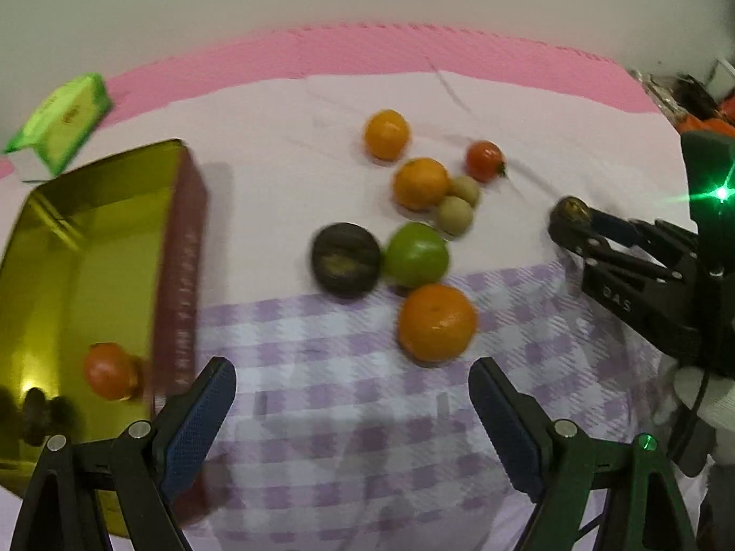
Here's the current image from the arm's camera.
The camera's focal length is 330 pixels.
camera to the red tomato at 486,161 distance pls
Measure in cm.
That's 21.8 cm.
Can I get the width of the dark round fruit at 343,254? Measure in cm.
3.8 cm or so.
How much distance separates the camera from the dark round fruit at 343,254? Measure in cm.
The depth is 17.6 cm.
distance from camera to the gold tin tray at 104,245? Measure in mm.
It's about 205 mm away.
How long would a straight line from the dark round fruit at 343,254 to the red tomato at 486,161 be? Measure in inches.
Somewhere around 5.2 in.
